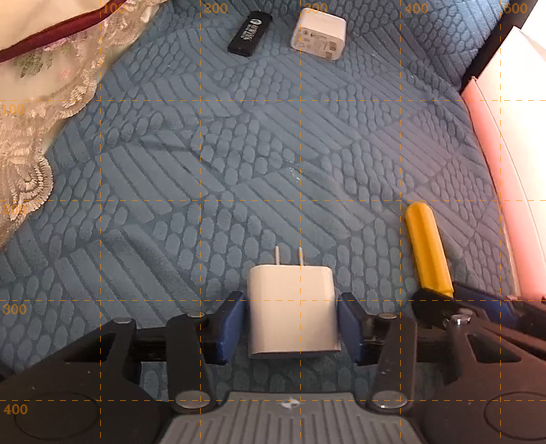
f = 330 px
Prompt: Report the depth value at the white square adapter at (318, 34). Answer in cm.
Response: 28.2 centimeters.

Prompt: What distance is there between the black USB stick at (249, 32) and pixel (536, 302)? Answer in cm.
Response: 32.1 centimeters.

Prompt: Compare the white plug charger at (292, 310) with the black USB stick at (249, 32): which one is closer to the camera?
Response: The white plug charger.

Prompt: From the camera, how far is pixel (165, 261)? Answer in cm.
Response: 17.4 centimeters.

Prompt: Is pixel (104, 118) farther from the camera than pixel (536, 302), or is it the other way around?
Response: Pixel (104, 118).

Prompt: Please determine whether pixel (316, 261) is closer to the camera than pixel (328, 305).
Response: No.

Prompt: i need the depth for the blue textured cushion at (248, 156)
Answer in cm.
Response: 22.0 centimeters.

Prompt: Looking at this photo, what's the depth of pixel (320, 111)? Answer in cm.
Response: 26.0 centimeters.

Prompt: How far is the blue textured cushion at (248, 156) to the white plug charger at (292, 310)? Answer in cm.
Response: 11.6 centimeters.

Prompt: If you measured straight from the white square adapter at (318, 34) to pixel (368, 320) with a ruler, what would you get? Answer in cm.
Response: 27.6 centimeters.

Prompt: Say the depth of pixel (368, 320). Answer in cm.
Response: 10.9 centimeters.

